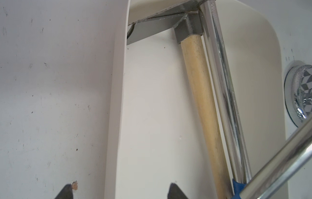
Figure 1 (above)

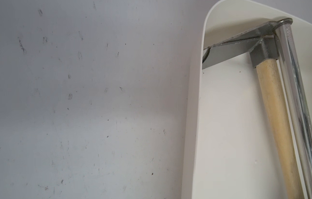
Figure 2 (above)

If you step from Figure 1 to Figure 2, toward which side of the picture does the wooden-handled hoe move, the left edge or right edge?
Right edge
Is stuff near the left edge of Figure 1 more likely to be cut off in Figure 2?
No
